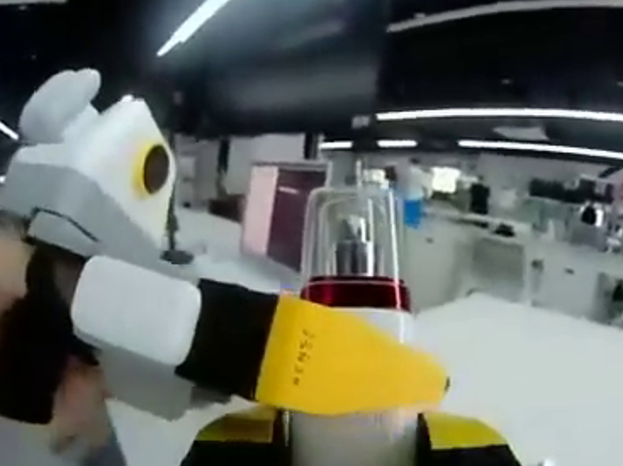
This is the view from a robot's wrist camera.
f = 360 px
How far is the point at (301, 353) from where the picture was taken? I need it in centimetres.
8.2 cm
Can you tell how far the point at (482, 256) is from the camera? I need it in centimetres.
203.9 cm
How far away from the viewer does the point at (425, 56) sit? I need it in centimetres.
376.5 cm
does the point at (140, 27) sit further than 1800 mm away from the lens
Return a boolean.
True
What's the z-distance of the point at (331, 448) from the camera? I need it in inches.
3.4 in
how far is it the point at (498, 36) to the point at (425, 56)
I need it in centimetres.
100.6 cm
